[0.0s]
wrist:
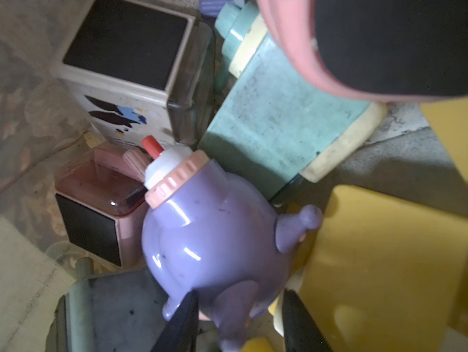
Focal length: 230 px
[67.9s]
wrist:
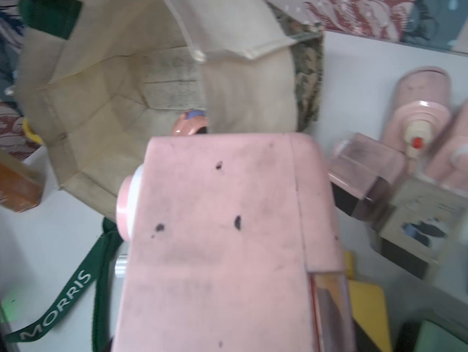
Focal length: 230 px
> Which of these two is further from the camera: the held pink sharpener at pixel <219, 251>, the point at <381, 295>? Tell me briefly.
Probably the point at <381, 295>.
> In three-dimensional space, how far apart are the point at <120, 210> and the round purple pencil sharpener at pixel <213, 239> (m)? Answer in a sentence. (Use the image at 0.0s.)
That's roughly 0.076 m.
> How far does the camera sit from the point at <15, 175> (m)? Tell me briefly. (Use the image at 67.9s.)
Roughly 0.386 m from the viewpoint.
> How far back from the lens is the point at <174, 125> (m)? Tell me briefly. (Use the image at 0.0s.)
Roughly 0.108 m from the viewpoint.
